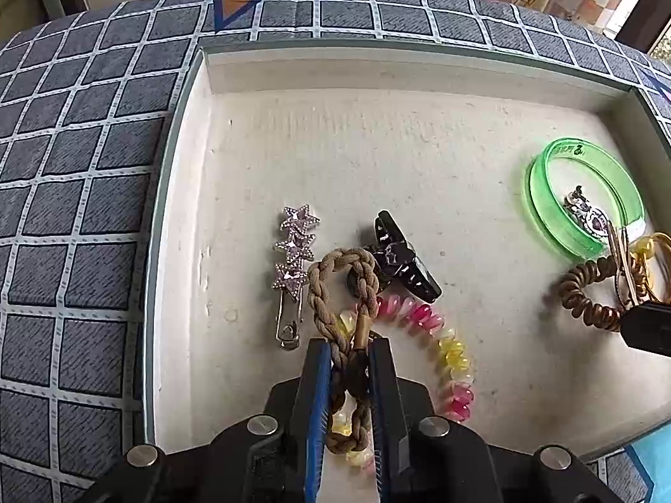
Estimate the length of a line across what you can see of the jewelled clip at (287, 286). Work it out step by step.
Real span ~ 6.0 cm
Edges: (278, 343), (301, 206)
Span in pixels = sqrt((301 - 278)**2 + (343 - 206)**2) = 139 px
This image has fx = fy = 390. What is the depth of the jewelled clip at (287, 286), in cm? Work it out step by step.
Depth = focal length * real span / span in pixels = 390 * 6.0 / 139 = 16.8 cm
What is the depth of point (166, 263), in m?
0.14
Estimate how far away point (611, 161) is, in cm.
19.4
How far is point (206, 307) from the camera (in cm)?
15.4
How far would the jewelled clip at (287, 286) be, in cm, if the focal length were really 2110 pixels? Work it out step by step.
Depth = focal length * real span / span in pixels = 2110 * 6.0 / 139 = 91.1 cm
